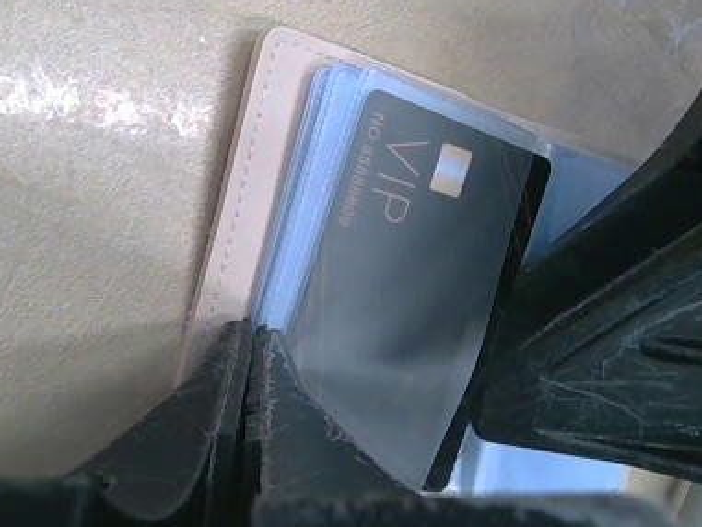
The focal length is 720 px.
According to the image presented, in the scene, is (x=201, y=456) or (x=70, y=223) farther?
(x=70, y=223)

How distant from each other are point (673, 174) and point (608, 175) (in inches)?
1.37

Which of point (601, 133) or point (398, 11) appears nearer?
point (398, 11)

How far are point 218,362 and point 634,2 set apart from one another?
0.567 ft

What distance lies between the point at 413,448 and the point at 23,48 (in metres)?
0.119

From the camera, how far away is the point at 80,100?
0.127 meters

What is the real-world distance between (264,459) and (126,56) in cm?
8.5

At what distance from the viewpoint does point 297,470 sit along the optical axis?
0.255 feet

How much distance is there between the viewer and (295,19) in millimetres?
151

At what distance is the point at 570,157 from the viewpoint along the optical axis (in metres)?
0.194

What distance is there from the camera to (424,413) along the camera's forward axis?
0.558ft

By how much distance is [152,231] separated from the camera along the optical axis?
0.457ft

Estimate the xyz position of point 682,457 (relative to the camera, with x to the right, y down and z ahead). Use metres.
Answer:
(0.062, 0.036, 0.141)

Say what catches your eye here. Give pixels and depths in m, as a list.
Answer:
- card holder (225, 236): 0.146 m

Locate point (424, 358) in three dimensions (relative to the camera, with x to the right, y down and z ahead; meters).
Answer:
(0.016, 0.021, 0.168)

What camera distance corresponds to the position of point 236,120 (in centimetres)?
14.6

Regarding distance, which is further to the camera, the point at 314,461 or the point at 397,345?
the point at 397,345

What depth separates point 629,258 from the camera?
0.577ft
